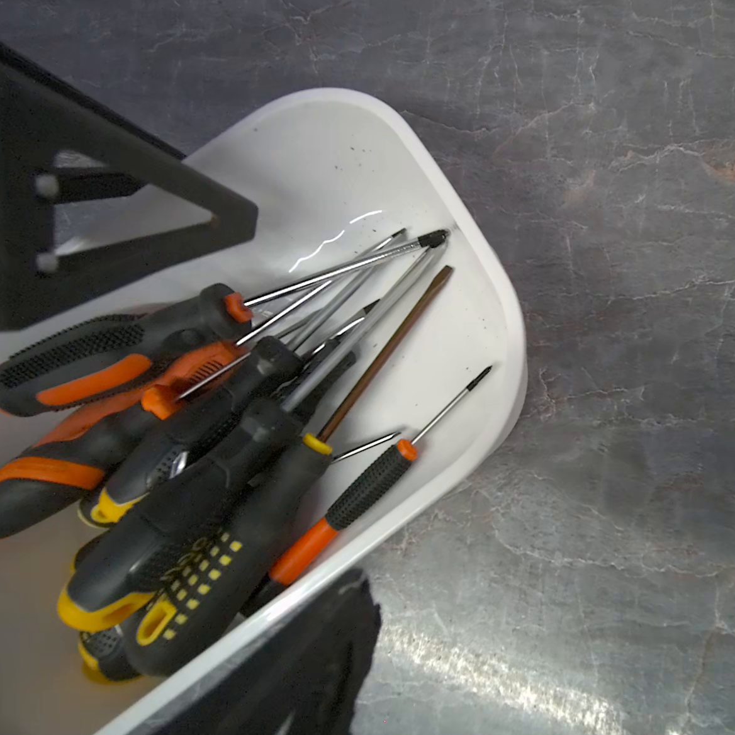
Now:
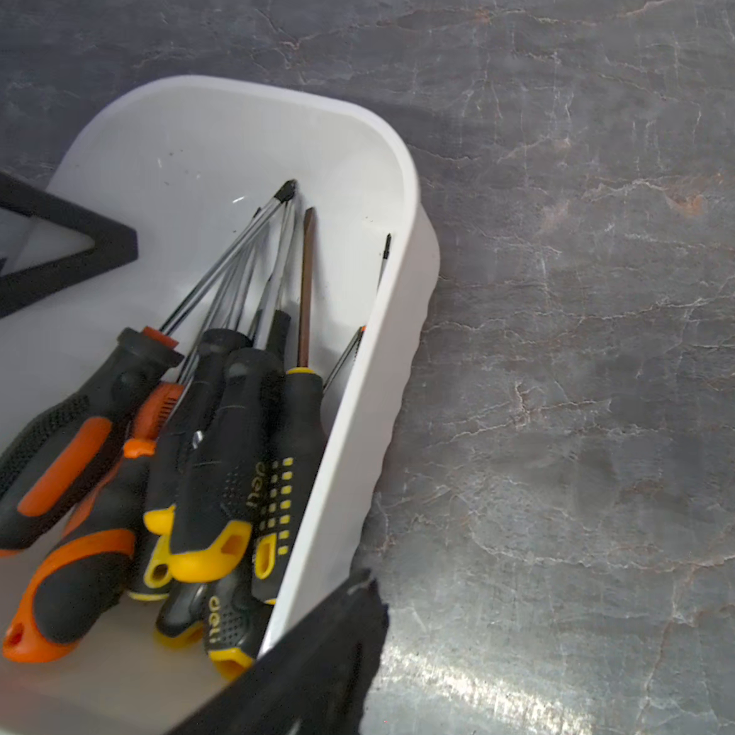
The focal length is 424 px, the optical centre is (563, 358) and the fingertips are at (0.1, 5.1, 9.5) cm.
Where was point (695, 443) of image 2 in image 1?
out of view
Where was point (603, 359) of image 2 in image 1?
[634, 343]
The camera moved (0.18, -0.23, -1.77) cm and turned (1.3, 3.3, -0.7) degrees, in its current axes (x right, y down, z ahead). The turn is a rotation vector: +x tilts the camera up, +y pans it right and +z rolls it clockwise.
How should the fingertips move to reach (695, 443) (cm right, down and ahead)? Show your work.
In image 1: out of view, so can't triangulate
Depth ≈ 21.2 cm
Right of the camera ≈ 6.6 cm
Down from the camera ≈ 4.0 cm
Offset = (right, down, depth) − fingertips = (6.6, 4.0, 21.2) − (0.1, 5.1, 9.5) = (6.5, -1.1, 11.7) cm
Would closing now pinch that exact spot? no
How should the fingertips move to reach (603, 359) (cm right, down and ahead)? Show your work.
In image 1: (634, 343)
Lens distortion: small
Without the rotation = (634, 343) rotated by (-1.3, -3.3, 0.7) degrees = (609, 353)
Shift in x = 609 − 603 = 6 px, too small to triangulate
Depth ≈ 22.2 cm
Right of the camera = (x − centre x) × depth / focal length = (603 − 563) × 22.2 / 424 = 2.1 cm
Down from the camera = (y − centre y) × depth / focal length = (359 − 358) × 22.2 / 424 = 0.1 cm
Offset = (right, down, depth) − fingertips = (2.1, 0.1, 22.2) − (0.1, 5.1, 9.5) = (2.0, -5.0, 12.7) cm
Would closing now pinch that exact spot? no
